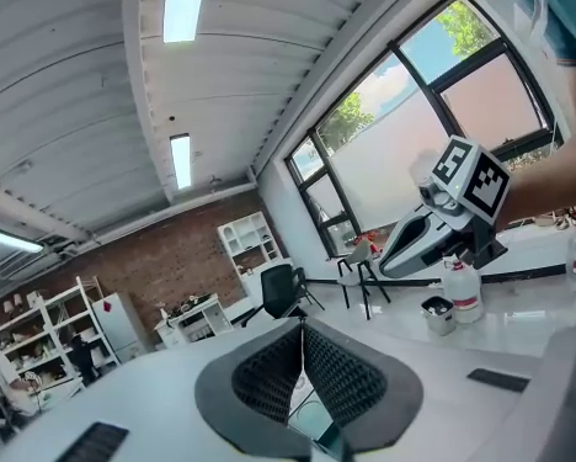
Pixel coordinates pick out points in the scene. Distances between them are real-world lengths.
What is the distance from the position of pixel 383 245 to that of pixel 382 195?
33.66 inches

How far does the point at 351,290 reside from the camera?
2981mm

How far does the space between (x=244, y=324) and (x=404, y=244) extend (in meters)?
1.958

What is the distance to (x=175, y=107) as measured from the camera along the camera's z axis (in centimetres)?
167.2

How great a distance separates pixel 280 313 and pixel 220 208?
301.9cm

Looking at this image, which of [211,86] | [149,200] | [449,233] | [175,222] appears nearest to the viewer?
[449,233]

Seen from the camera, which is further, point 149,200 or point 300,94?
point 149,200

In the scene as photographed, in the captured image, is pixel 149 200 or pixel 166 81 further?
pixel 149 200

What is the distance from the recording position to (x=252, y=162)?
13.334ft

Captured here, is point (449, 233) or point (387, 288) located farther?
point (387, 288)

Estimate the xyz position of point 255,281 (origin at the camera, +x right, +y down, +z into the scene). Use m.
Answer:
(-0.734, 1.129, 4.073)

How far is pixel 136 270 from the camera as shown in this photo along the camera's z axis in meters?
3.193

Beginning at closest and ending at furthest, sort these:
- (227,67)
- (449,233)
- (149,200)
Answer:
(449,233), (227,67), (149,200)

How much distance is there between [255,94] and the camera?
2.061m

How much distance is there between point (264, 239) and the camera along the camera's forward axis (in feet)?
14.029

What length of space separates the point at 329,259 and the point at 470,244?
12.207 feet

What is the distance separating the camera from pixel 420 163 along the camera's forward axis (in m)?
1.379

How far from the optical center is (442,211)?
0.186 meters

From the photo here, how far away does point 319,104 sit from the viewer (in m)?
2.303

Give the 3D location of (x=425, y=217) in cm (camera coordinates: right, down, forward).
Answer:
(19.0, -1.8, 22.0)

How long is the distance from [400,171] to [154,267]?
463.5 centimetres

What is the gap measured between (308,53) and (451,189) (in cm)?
251.8

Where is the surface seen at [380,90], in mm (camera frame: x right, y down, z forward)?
(1135, -1756, 1808)
